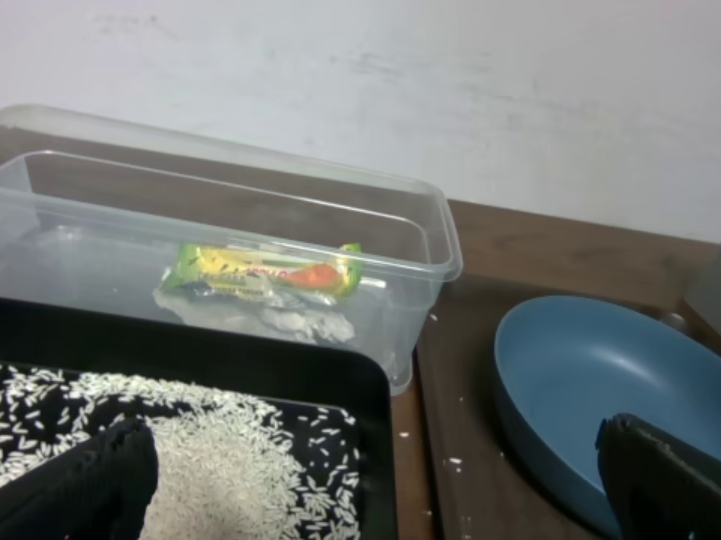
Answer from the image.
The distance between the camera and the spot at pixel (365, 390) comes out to 29.5 cm.
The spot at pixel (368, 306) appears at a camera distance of 30.2 cm.
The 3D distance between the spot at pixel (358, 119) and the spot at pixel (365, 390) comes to 37.4 cm.
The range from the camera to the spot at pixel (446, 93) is 56.4 cm.
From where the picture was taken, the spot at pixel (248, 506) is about 24.2 cm away.
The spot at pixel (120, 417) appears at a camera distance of 27.2 cm.
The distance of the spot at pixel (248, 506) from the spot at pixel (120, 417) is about 9.0 cm.
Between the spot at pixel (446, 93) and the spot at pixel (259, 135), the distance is 22.5 cm.
